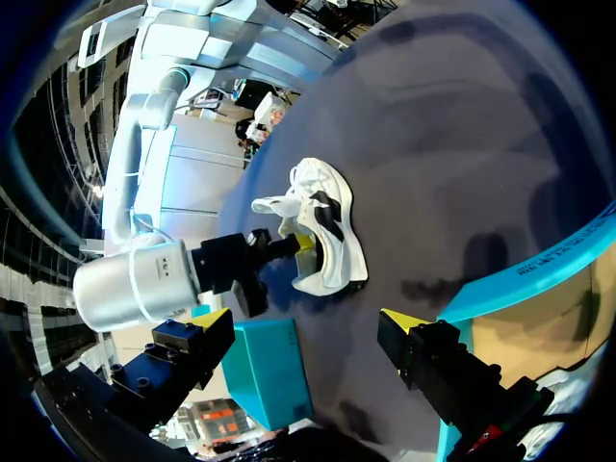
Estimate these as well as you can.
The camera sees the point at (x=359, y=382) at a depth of 32.0 cm.
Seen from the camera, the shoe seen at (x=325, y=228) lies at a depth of 32.8 cm.
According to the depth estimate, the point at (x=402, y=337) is 7.4 cm from the camera.
